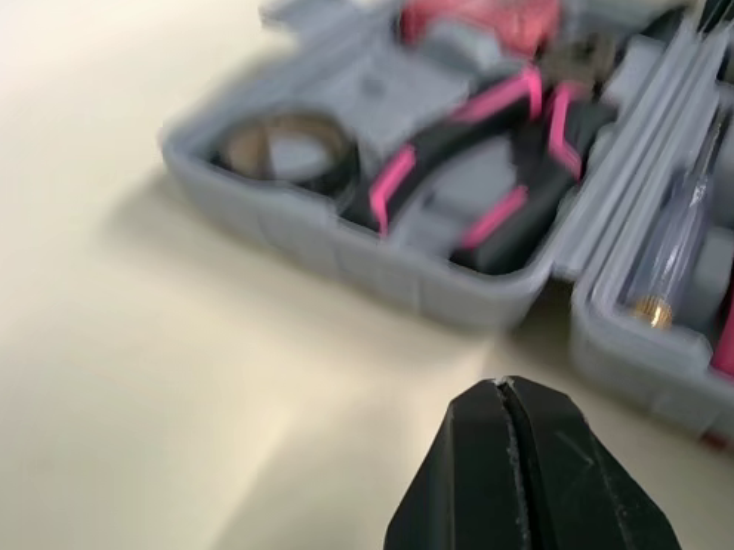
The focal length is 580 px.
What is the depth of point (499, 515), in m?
0.062
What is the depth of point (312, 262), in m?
0.155
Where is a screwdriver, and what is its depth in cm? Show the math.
Pixel: (669, 257)
Edge pixels: (663, 209), (706, 226)
Size in pixels = sqrt((706 - 663)**2 + (226 - 209)**2) = 46 px
Real size ~ 1.3 cm
Depth = focal length * real size / size in pixels = 580 * 1.3 / 46 = 16.4 cm
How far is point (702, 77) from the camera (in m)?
0.221
